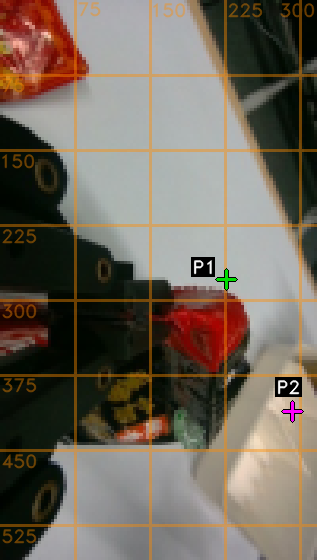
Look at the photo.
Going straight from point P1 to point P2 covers 234 millimetres.
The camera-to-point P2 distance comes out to 425 millimetres.
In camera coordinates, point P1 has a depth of 370 millimetres.
